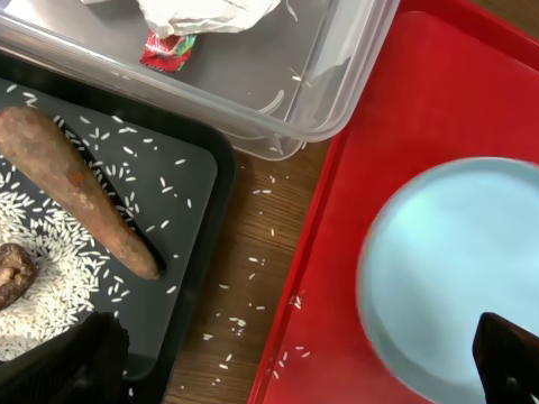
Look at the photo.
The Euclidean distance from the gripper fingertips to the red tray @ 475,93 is 278 mm.
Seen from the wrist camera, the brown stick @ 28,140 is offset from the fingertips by 147 mm to the left.
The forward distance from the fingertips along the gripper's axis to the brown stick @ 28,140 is 119 mm.
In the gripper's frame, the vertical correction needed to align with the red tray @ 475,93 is 22 mm up.
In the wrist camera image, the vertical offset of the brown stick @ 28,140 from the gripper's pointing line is 17 mm up.
